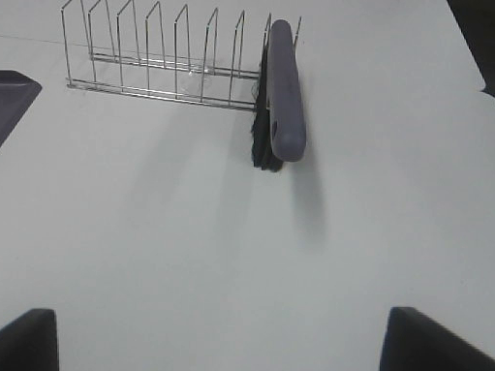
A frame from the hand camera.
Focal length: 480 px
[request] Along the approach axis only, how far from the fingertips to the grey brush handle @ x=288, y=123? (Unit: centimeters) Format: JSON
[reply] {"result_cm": 31.8}
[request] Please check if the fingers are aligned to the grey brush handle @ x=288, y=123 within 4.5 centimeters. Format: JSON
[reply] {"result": false}
